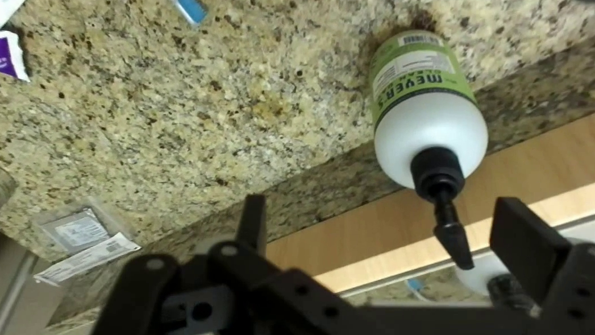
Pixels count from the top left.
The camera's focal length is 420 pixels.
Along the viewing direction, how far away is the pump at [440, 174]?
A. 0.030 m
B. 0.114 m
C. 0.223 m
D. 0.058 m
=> C
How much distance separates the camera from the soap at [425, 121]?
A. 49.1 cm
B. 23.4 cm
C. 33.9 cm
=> B
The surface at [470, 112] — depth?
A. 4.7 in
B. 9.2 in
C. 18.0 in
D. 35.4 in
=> B
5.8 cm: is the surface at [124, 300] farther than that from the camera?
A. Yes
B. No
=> A
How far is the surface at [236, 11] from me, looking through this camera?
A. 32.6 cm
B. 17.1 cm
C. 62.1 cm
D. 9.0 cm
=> A
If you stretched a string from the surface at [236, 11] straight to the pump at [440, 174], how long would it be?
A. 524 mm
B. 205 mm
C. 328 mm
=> B
